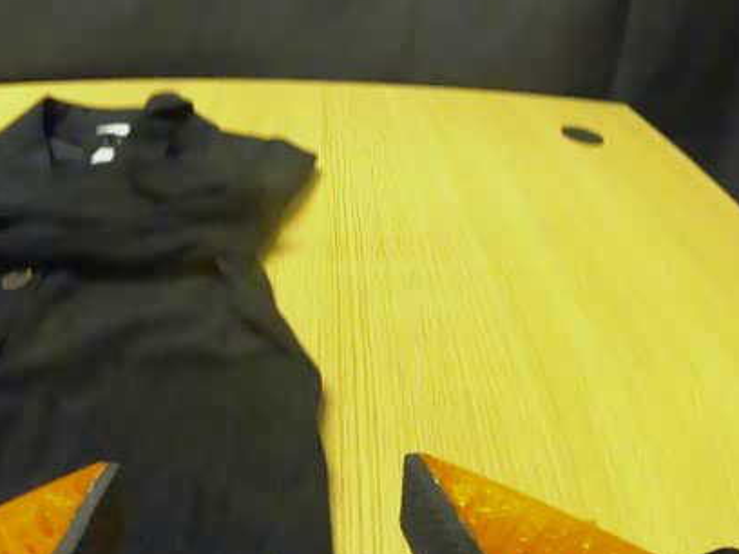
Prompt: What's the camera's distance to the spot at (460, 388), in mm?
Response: About 348 millimetres

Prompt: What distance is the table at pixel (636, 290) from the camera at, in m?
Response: About 0.451 metres

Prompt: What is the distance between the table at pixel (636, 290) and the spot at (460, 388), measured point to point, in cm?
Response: About 20.3 centimetres

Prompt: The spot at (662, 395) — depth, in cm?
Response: About 35.5 centimetres

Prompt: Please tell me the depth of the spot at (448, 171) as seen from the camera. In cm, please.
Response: About 59.9 centimetres

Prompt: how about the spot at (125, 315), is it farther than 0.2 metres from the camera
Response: Yes

